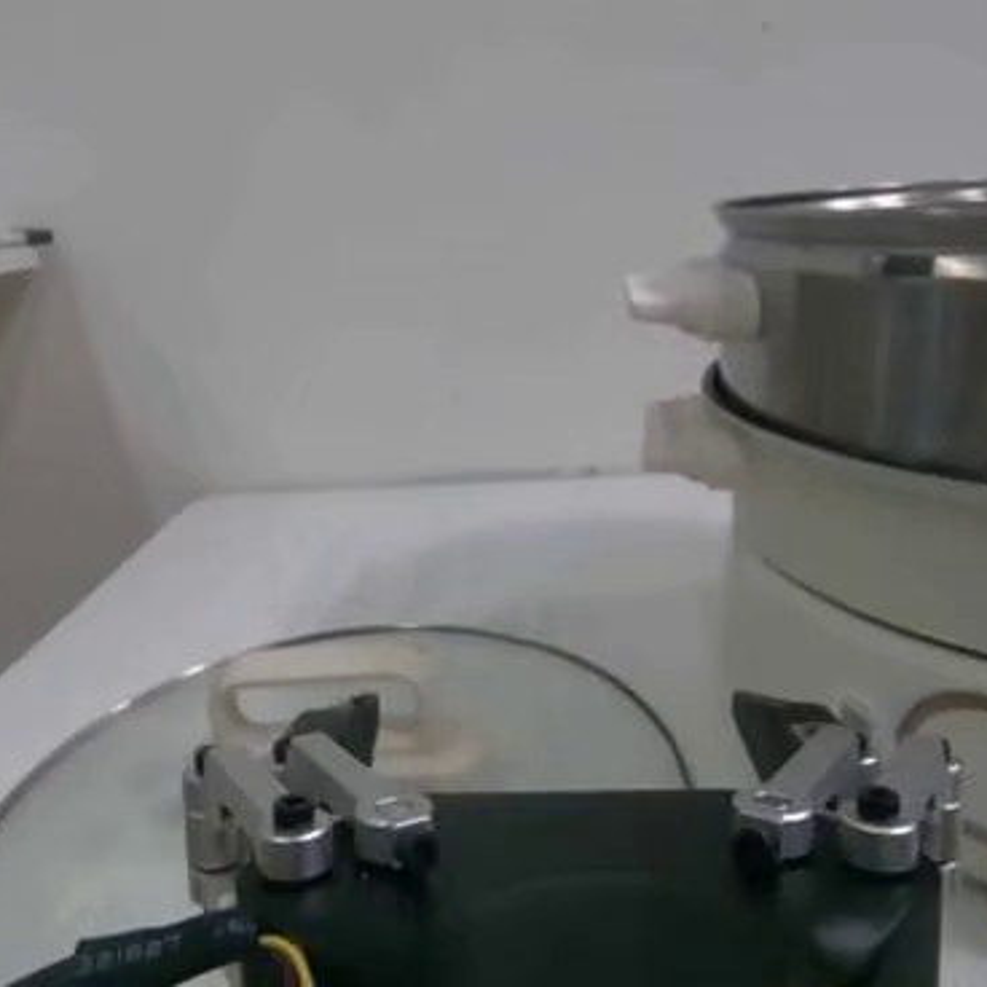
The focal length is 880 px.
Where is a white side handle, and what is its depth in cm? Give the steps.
Pixel: (698, 296)
Edges: (626, 300), (757, 300)
Apparent size = 757 - 626 = 131 px
True size ≈ 4.6 cm
Distance from the camera = focal length · true size / apparent size = 880 · 4.6 / 131 = 30.9 cm
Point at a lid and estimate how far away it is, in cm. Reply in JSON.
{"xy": [513, 717], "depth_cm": 40.8}
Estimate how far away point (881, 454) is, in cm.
26.7
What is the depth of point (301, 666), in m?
0.33
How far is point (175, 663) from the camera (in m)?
0.48
